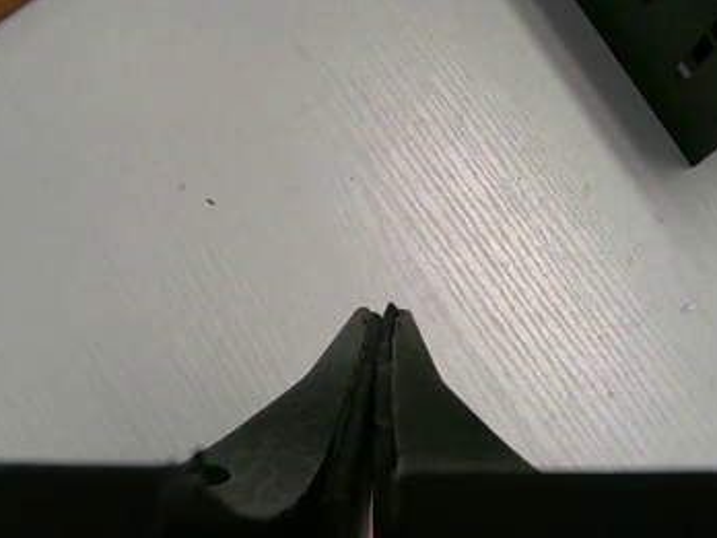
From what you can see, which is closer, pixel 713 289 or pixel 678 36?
pixel 678 36

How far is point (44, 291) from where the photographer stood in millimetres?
344

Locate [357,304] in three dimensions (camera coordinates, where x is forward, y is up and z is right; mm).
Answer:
(337, -14, 0)

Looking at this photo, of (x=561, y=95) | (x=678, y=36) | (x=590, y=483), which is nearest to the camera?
(x=590, y=483)

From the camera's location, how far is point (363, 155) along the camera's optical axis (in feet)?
1.14

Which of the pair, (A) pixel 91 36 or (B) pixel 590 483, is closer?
(B) pixel 590 483

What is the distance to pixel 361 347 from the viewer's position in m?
0.12

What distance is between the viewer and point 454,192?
1.126ft

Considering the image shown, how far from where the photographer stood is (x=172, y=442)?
332 millimetres

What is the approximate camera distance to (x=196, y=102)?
354 mm

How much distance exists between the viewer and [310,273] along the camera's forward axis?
0.34 metres

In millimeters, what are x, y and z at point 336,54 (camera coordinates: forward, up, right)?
(355, 95, -9)

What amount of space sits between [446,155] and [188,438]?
0.16 m

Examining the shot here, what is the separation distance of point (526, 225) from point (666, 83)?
82 mm

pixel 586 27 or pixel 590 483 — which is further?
pixel 586 27

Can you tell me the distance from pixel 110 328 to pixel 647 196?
0.23m

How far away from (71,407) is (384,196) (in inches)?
6.05

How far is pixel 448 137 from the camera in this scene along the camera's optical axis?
347 mm

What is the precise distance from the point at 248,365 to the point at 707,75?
21.2 centimetres

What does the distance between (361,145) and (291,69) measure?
1.84 inches

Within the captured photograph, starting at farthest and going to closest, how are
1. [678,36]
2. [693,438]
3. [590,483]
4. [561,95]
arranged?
[561,95], [693,438], [678,36], [590,483]

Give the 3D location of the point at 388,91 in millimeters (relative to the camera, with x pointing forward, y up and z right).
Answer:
(351, 78, 13)

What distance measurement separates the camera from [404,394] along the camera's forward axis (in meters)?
0.10
